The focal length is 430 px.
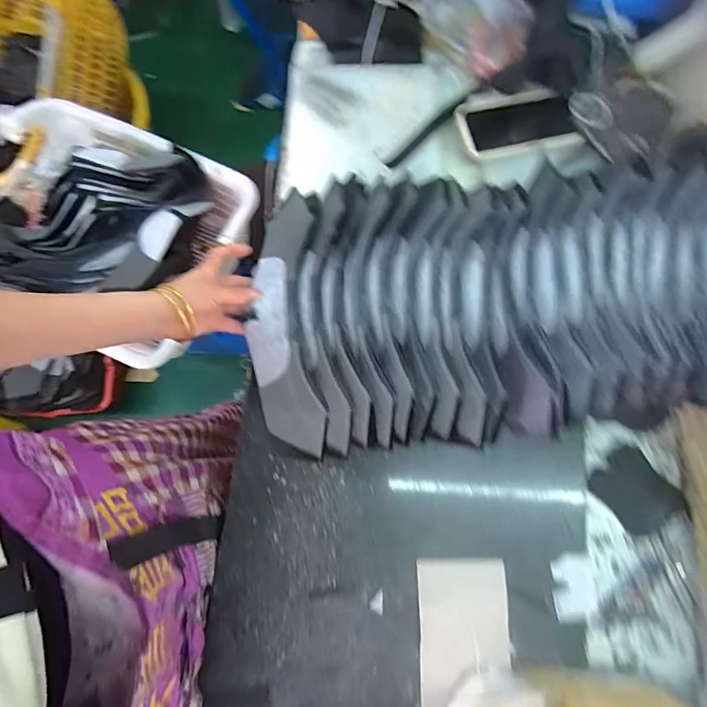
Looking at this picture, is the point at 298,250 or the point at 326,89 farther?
the point at 326,89

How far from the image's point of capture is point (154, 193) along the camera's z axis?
27.03 inches

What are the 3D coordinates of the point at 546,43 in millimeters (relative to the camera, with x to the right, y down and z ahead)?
(243, -389, 538)

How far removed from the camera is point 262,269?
494mm

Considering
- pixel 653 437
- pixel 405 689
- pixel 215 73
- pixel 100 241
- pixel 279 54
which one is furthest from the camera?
pixel 215 73

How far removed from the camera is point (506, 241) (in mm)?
486

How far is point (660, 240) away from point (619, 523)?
329 millimetres

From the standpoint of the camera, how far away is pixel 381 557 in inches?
18.28

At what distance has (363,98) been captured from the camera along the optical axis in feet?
1.87

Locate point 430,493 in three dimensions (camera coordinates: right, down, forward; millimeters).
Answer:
(87, 157, 479)

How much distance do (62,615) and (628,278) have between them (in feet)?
1.96

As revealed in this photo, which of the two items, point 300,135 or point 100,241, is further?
point 100,241

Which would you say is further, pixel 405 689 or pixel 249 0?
pixel 249 0

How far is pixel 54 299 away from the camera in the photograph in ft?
1.24

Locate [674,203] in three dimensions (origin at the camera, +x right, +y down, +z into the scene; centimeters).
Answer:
(37.0, -17.3, 49.3)

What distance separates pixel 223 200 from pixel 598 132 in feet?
1.84

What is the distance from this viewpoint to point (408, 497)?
18.82 inches

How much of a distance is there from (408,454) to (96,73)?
1.19m

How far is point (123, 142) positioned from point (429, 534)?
793 millimetres

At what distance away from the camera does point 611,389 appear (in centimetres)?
45.4

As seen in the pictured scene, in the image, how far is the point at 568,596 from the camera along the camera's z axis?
1.500 feet

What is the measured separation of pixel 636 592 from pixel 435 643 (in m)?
0.24

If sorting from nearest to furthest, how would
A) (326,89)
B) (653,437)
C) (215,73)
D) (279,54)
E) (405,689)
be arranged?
(405,689), (653,437), (326,89), (279,54), (215,73)
